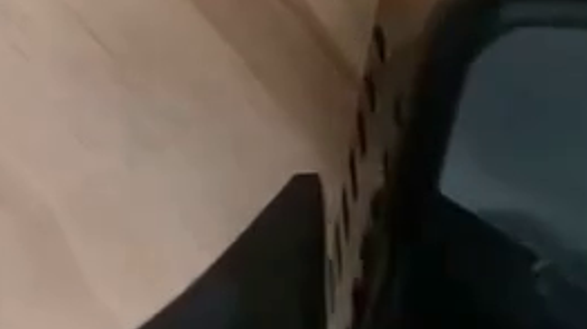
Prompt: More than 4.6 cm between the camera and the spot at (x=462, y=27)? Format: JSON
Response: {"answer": true}

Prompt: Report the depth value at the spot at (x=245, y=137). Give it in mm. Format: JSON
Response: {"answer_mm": 126}

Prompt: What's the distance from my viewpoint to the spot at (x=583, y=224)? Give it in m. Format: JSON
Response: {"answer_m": 0.15}

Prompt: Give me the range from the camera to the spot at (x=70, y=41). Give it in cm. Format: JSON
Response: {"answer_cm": 11}

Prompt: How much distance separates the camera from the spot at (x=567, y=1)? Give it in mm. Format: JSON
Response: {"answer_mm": 78}

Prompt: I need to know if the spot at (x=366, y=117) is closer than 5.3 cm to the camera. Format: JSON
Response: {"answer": false}

